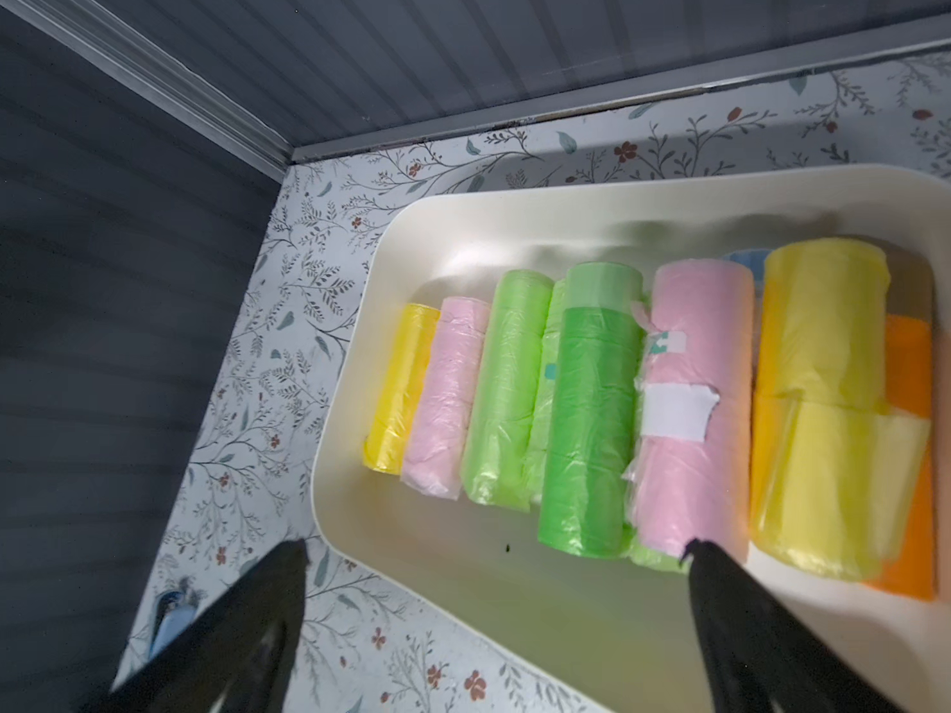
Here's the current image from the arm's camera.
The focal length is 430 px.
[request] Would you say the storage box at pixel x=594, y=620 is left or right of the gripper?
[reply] right
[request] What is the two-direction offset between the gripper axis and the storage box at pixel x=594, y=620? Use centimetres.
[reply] right by 5.5 centimetres, down by 17.6 centimetres
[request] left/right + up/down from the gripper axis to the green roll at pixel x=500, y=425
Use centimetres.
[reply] left by 0.2 centimetres, down by 9.9 centimetres
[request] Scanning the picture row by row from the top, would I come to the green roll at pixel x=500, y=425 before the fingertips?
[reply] yes
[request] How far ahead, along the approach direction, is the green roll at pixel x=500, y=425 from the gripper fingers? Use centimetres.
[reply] 16.6 centimetres
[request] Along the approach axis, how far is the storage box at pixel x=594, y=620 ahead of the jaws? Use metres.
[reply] 0.094 metres
